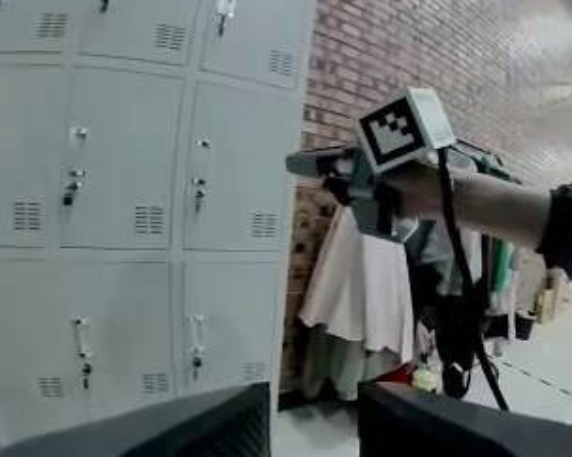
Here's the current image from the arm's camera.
[request] how far apart the lockers at <121, 147> and the spot at <288, 61>
(in mm) Number only.
[reply] 483
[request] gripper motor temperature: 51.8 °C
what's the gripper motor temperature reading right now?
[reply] it's reading 51.8 °c.
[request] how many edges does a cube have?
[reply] a cube has 12 edges.
[request] Find the depth of the lockers at <121, 147>. (in mm) Number only.
[reply] 611
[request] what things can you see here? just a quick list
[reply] lockers, keys, hanging clothes, brick wall, arm, handheld gripper, marker cube, cable
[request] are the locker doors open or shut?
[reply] the locker doors in view are shut.
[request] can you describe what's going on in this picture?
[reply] someone's arm is holding out a gripper device with a black and white marker cube on it, in front of some metal lockers and clothes hanging by a brick wall.
